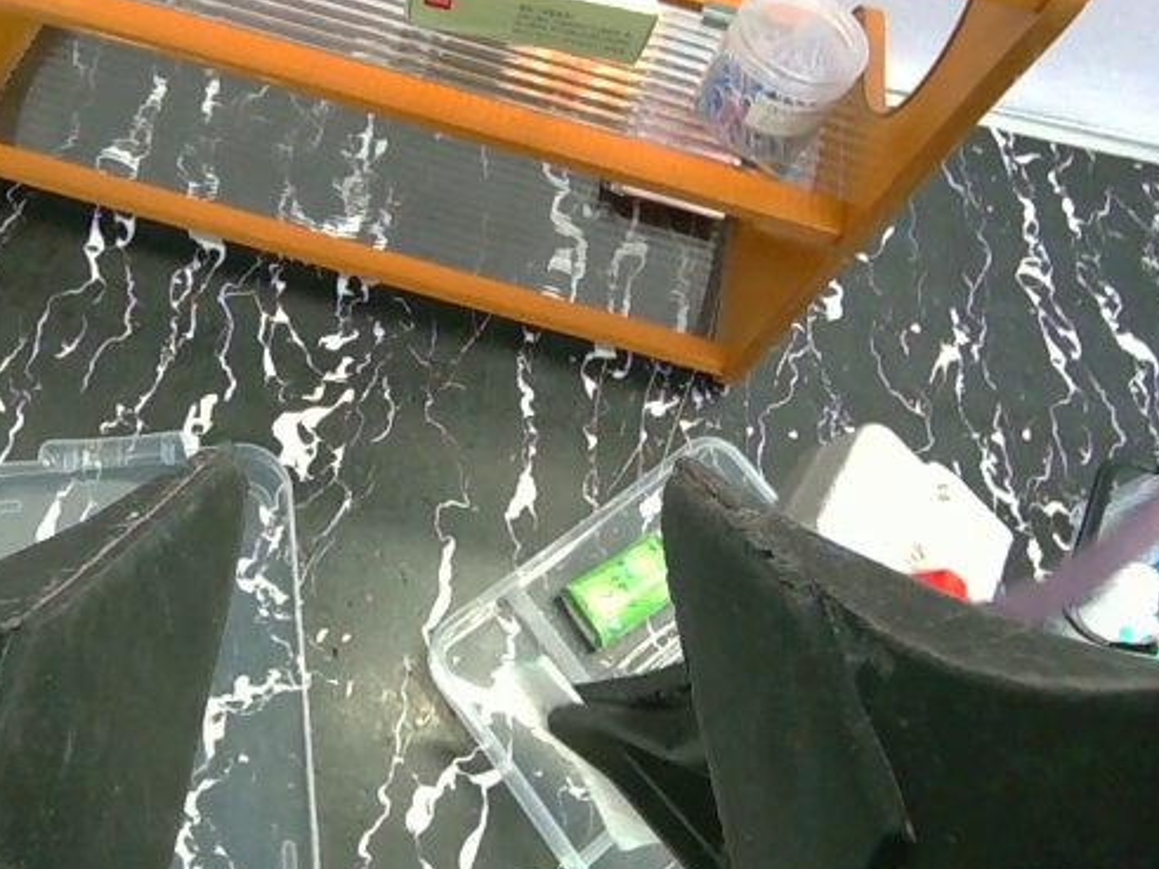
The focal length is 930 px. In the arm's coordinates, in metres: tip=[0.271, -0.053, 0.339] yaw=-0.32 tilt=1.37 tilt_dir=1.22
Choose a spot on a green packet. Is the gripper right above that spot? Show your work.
Green packet: pixel (621, 593)
Where the gripper would land: (348, 726)
Offset right in the picture ≈ 0.129 m
Offset up in the picture ≈ 0.062 m
Picture right, in the arm's axes = (cos(yaw), sin(yaw)) = (cos(-0.32), sin(-0.32)) = (0.949, -0.315)
Picture up, in the arm's axes = (-sin(yaw), cos(yaw)) = (0.315, 0.949)
Move = offset right * picture right + offset up * picture up = 0.129 * (0.949, -0.315) + 0.062 * (0.315, 0.949) = (0.142, 0.018) m
Goal = tip + move = (0.271, -0.053) + (0.142, 0.018) = (0.413, -0.035) m
Length of the move = sqrt(0.142^2 + 0.018^2) = 0.143 m
Lined up (within 0.02 m)? 0.143 >= 0.02, so no
